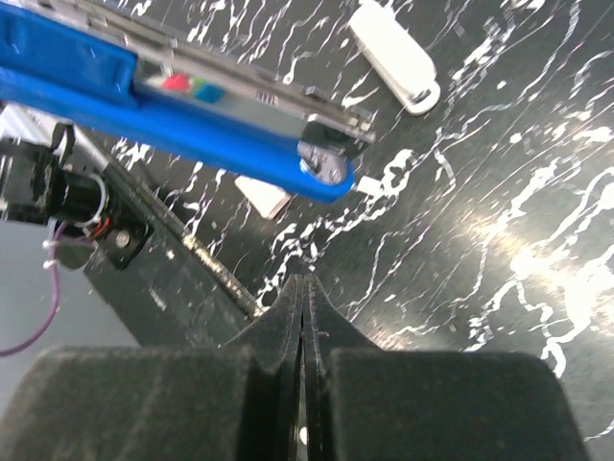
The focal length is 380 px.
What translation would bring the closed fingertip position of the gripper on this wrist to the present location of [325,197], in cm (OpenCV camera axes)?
(1.0, -3.7, 2.3)

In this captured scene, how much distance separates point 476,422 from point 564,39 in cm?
37.3

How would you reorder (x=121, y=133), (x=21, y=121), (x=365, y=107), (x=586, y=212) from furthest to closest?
(x=21, y=121) → (x=365, y=107) → (x=586, y=212) → (x=121, y=133)

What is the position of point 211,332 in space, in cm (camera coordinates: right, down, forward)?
(-10.0, 10.3, 39.2)

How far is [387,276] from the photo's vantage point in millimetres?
328

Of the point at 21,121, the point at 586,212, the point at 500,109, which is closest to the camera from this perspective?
the point at 586,212

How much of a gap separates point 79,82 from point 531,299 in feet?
1.016

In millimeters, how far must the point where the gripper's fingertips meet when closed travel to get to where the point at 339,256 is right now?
201

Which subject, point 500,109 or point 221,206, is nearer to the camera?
point 500,109

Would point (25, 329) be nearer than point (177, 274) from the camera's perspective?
No

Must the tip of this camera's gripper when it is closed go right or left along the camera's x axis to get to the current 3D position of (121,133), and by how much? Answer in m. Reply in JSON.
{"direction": "left", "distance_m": 0.064}

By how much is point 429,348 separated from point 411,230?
99mm

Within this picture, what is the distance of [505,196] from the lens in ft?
0.985

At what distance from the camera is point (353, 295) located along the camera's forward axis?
337mm

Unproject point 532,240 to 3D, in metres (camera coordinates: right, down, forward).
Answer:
(0.174, 0.005, 0.288)

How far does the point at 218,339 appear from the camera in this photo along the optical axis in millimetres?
388

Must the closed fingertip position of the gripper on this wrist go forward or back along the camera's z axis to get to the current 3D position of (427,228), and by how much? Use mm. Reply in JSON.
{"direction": "forward", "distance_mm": 171}

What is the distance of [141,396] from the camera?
31 millimetres

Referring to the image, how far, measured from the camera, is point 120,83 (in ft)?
0.391

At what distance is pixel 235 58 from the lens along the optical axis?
42.9cm

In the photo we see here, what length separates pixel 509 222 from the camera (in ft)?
0.972

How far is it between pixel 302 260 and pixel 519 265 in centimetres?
18.4

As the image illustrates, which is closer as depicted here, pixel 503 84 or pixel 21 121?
pixel 503 84

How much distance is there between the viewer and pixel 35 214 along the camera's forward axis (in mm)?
381

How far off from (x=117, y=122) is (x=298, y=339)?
97 mm

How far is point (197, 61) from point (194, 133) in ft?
0.084

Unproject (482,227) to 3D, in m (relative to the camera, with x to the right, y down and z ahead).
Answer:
(0.142, -0.006, 0.304)
